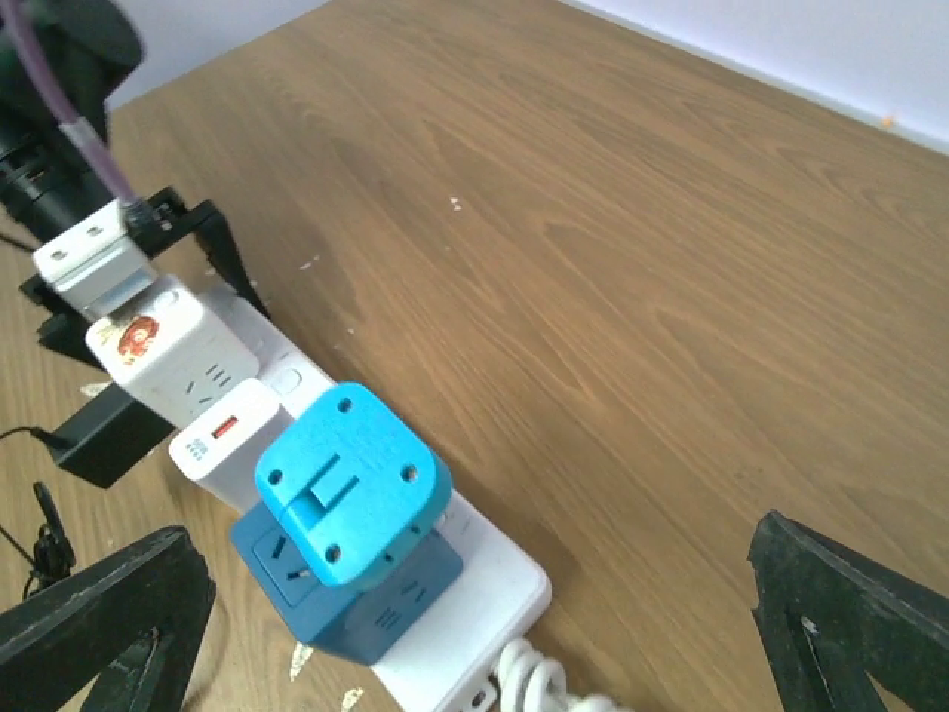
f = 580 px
If the arm jogs its gripper a bit to the right in the camera image, does that move it away from or toward the plug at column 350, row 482?
away from
If this image were spun half a turn, would the gripper appear left of the plug?
yes
